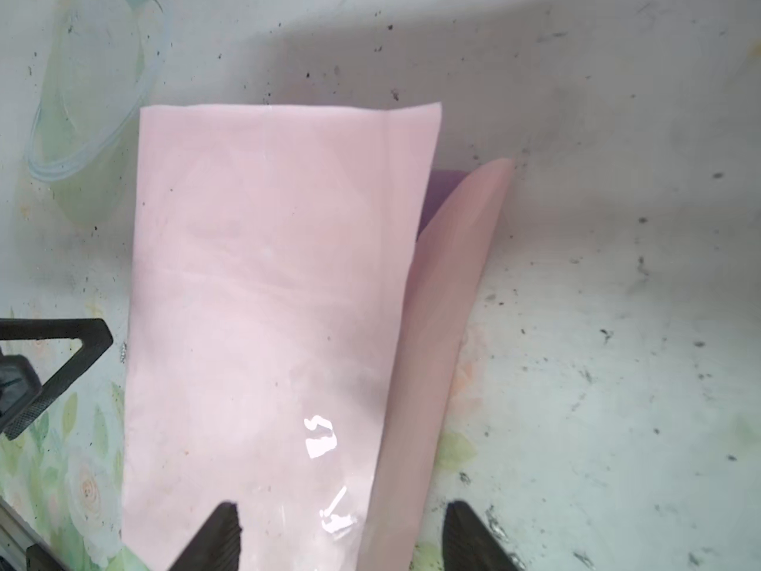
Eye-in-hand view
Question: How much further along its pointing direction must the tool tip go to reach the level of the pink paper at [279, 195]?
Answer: 6.5 cm

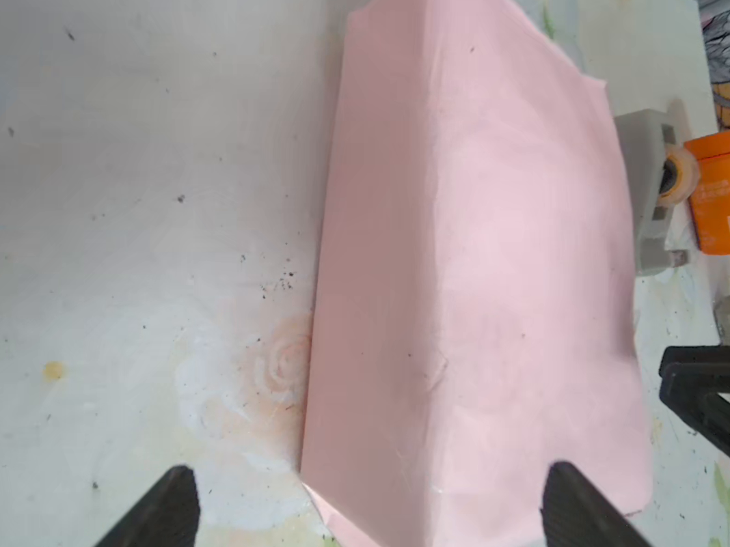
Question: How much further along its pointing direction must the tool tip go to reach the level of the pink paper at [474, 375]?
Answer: 5.5 cm

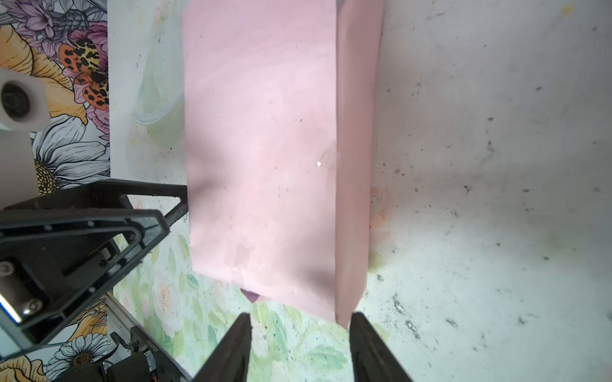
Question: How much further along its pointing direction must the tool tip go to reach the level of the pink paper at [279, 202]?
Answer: 5.2 cm

